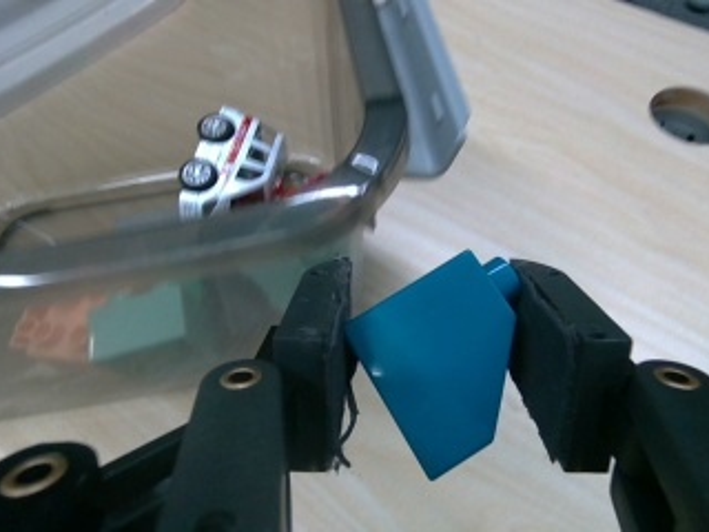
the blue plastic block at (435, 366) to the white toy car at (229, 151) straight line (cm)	17.2
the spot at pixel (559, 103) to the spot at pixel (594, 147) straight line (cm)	4.0
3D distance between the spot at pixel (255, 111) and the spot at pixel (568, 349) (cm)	27.5
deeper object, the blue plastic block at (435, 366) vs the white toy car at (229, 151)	white toy car
